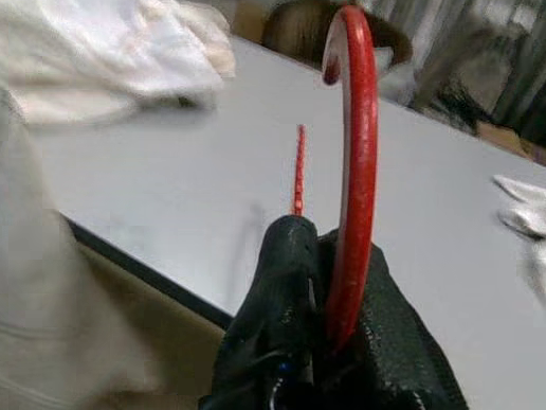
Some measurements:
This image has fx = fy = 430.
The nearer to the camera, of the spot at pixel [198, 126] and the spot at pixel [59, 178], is the spot at pixel [59, 178].
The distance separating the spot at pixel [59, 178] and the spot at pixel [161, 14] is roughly 8.9 inches.
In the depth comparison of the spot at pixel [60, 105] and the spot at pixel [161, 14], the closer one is the spot at pixel [60, 105].
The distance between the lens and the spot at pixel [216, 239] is 13.0 inches.
